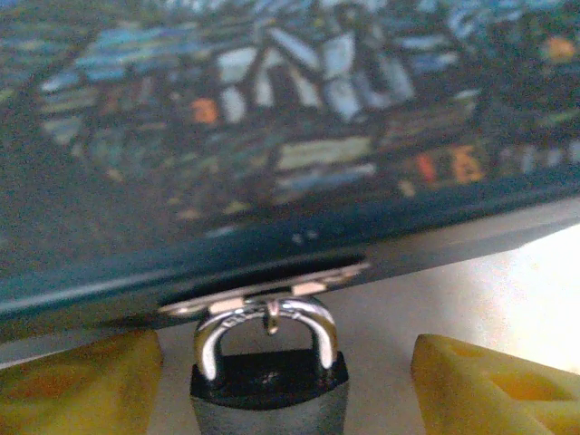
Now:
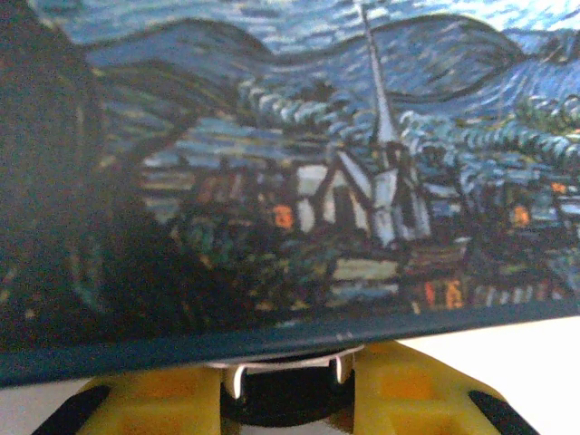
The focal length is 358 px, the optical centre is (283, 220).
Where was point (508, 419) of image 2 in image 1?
on the gripper
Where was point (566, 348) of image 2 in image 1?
out of view
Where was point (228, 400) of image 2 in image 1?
on the gripper
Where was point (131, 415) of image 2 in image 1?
on the gripper
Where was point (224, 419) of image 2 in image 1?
on the gripper
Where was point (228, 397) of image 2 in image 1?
on the gripper
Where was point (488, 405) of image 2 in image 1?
on the gripper
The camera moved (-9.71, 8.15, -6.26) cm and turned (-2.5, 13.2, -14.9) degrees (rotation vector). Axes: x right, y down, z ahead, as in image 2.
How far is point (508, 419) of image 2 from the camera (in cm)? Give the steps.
Match in image 1: it moves with the camera, so can't triangulate
Estimated depth ≈ 5.6 cm
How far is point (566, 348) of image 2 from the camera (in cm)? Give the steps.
Match in image 1: out of view, so can't triangulate
Estimated depth ≈ 14.6 cm
